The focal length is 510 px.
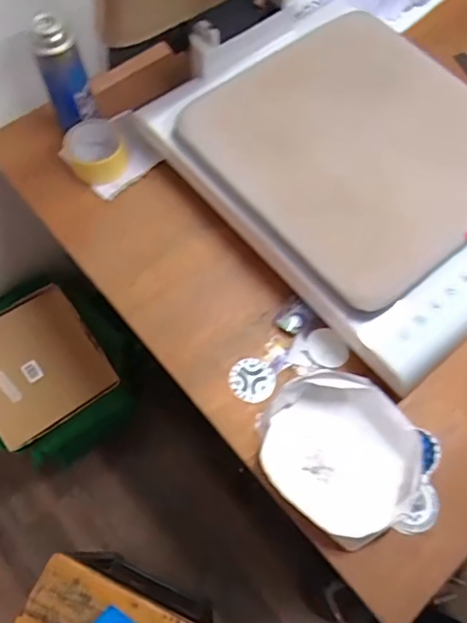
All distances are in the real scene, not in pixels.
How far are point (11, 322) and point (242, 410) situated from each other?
0.646 m

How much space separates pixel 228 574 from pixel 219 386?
2.749 feet

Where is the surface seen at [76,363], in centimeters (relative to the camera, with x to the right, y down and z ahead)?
(-33.9, 11.2, 110.9)

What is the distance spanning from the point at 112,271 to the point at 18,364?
0.471 m

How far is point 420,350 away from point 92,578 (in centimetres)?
59.8

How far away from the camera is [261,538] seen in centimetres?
131.4

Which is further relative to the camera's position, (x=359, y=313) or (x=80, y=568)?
(x=80, y=568)

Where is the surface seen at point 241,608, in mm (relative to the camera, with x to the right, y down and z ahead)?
(20, 727, 1257)

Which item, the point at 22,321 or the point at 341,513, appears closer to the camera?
the point at 341,513

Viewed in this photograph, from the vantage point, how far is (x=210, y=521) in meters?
1.327

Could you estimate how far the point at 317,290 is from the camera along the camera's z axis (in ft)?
2.098

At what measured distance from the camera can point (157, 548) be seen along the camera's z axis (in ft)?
4.277

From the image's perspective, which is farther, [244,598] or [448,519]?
[244,598]

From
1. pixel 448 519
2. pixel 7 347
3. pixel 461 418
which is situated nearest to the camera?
pixel 448 519

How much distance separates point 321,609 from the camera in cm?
125.7

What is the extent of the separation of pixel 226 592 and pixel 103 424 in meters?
0.516

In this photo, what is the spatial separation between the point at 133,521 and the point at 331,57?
1.153 m

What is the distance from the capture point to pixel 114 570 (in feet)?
3.645

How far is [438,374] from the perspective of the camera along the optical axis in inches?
26.70

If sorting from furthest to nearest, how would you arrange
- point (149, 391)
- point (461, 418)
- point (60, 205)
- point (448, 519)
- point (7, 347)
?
point (149, 391) > point (7, 347) > point (60, 205) > point (461, 418) > point (448, 519)

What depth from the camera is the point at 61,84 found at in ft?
2.373

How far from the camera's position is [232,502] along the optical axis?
132.9 centimetres

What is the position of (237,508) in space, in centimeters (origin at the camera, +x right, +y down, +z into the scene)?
(1.0, 50.8, 132.7)
